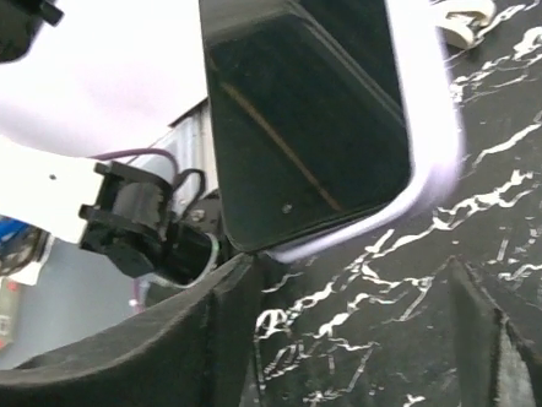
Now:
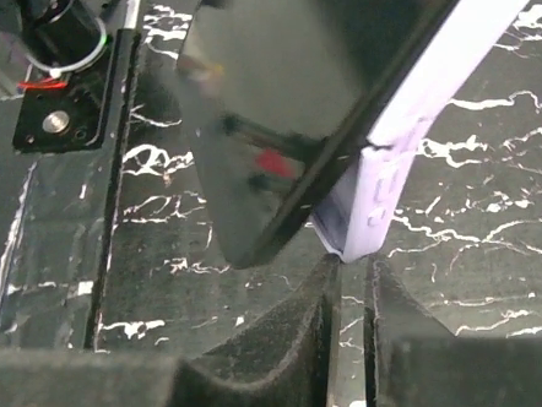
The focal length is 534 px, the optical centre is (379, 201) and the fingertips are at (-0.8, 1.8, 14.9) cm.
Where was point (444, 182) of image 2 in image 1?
[505, 224]
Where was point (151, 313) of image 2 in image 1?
out of view
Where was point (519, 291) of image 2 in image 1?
out of view
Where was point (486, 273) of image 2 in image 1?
out of view
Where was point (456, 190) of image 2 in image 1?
[519, 227]
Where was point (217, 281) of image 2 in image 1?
[348, 400]
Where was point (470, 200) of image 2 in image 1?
[534, 229]
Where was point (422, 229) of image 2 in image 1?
[501, 277]
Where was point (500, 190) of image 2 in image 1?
out of view
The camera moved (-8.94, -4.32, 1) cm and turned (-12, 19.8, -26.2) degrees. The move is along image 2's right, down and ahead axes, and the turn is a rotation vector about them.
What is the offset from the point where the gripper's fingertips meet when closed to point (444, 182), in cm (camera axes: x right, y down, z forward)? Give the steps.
Same point in image 1: (505, 224)
Lens distortion: small
Without the rotation = (505, 224) rotated by (12, -19.8, 26.2) degrees = (326, 126)
Shift in x = 326 - 444 = -118 px
Pixels from centre = 326 - 379 = -53 px
Depth = (focal length * move right - pixels from centre * move ahead) / shift = (534 * (-8.94) - (-53) * 1) / (-118) = (-4773.96 - (-53)) / (-118) = -4720.96 / (-118) = 40.0 cm
Right of the camera = (x - centre x) * depth / focal length = (444 - 379) * 40.0 / 534 = 4.9 cm
Down from the camera = (y - centre y) * depth / focal length = (182 - 201) * 40.0 / 534 = -1.4 cm
From the fingertips = (right, down, depth) - fingertips = (4.9, -1.4, 40.0) - (-0.8, 1.8, 14.9) = (5.7, -3.2, 25.1) cm
Would closing now pinch that exact spot? no
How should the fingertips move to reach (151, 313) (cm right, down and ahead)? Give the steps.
Same point in image 1: out of view, so can't triangulate
Depth by eye ≈ 36.3 cm
Right of the camera ≈ -15.7 cm
Down from the camera ≈ 7.6 cm
From the fingertips = (right, down, depth) - fingertips = (-15.7, 7.6, 36.3) - (-0.8, 1.8, 14.9) = (-14.9, 5.8, 21.4) cm
Would closing now pinch that exact spot? no
